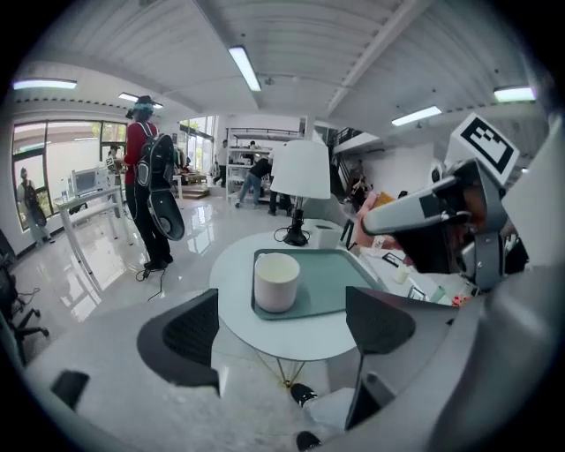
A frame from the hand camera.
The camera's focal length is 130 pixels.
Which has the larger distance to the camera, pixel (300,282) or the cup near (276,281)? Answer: pixel (300,282)
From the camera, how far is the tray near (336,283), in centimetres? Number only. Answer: 32
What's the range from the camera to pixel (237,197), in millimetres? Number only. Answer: 3068
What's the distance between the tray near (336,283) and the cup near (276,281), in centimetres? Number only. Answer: 21
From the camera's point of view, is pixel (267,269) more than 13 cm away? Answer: Yes.
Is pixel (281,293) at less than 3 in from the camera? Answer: No.
